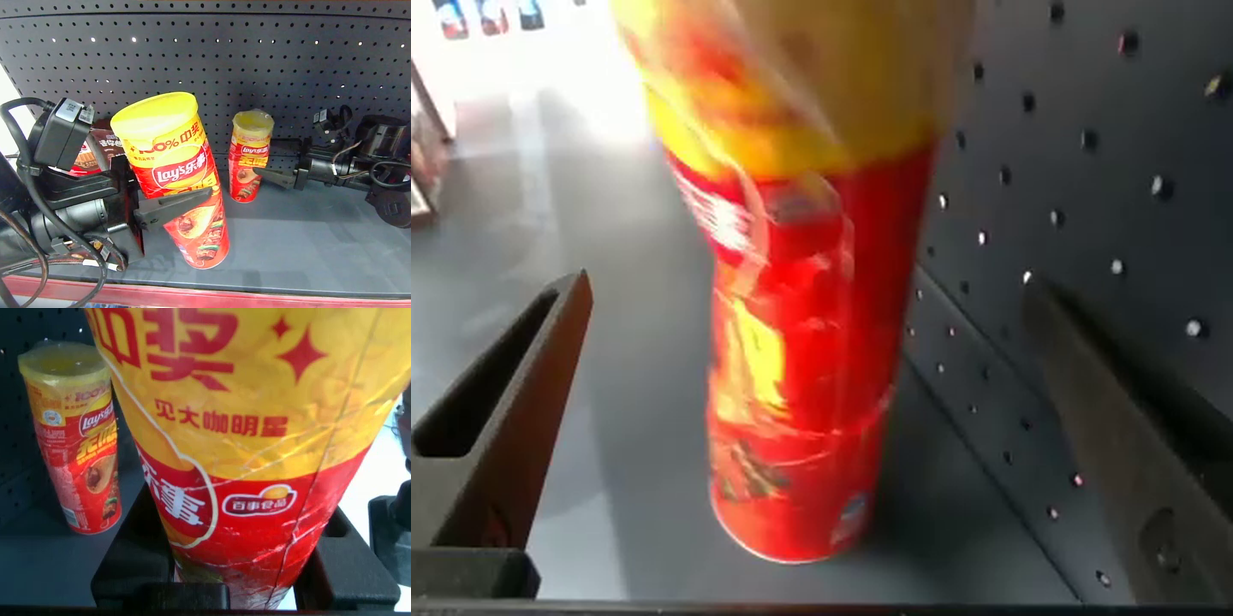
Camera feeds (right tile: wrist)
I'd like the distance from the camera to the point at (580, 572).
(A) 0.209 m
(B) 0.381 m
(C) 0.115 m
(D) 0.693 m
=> A
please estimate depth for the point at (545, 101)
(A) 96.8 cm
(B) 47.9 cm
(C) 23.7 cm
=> B
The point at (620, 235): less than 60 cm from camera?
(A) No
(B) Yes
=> B
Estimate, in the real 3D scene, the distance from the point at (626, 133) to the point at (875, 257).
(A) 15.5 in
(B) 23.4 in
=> A
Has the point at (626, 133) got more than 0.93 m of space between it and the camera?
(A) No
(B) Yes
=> A
